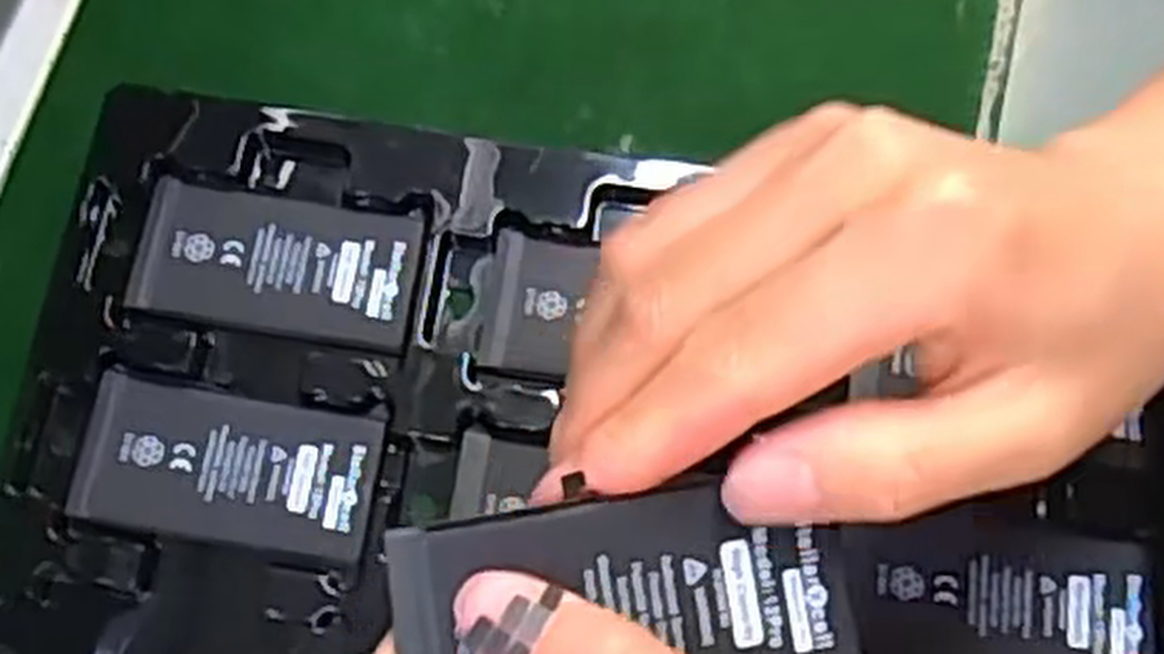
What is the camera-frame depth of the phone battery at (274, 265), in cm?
36.9
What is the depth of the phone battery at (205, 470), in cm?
35.1
